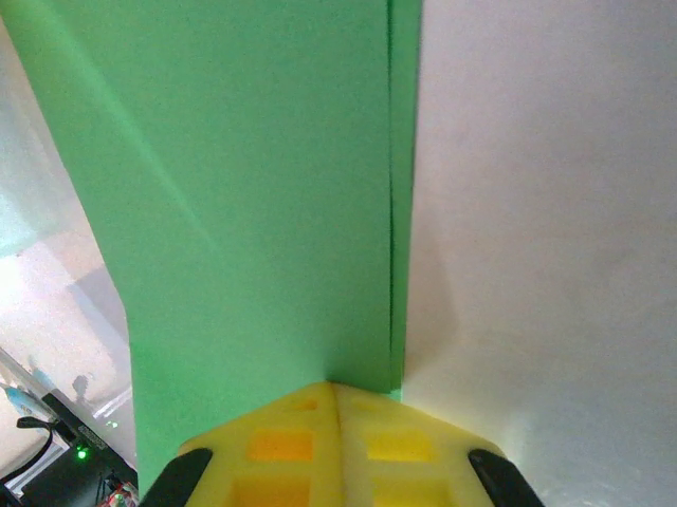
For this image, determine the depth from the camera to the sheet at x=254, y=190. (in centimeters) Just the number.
6.8
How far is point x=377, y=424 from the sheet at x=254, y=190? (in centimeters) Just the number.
4.5
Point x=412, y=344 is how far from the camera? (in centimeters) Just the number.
7.0
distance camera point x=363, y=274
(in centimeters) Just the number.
6.5
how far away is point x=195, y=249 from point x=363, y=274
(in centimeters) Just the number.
4.3
